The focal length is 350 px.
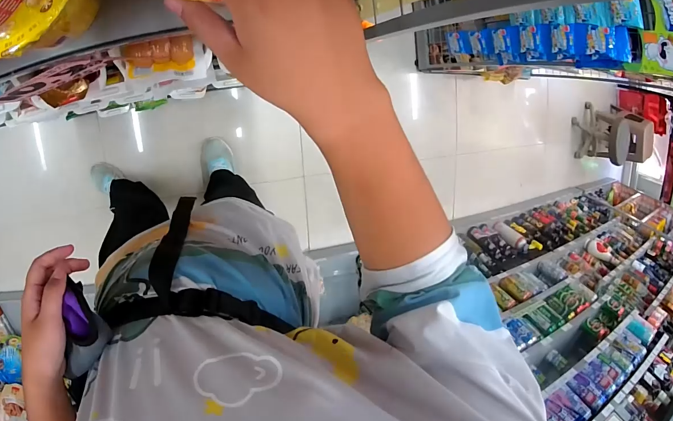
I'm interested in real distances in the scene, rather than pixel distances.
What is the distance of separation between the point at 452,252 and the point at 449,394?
0.439ft

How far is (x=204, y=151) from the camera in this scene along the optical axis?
1.23 metres

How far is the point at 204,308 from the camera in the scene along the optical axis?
0.32 meters

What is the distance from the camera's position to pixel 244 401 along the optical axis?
0.723ft

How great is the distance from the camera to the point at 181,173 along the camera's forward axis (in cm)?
123.5

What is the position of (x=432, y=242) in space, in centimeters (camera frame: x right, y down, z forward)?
(8.4, 2.8, 29.5)

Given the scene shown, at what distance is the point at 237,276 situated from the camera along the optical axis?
1.212ft

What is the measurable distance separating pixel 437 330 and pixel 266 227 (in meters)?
0.31

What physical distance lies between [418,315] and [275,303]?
0.550ft

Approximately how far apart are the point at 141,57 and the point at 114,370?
368 millimetres

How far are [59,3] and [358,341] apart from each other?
0.36 meters

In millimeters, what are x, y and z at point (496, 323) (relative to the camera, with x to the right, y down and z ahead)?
(160, 111, 307)

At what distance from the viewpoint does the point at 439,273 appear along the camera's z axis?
0.31 meters

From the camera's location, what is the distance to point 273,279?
395 millimetres

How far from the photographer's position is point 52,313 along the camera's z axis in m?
0.25

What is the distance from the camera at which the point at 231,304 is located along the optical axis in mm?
338

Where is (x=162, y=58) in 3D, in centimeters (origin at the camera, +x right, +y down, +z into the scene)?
(-21.4, -19.2, 37.2)
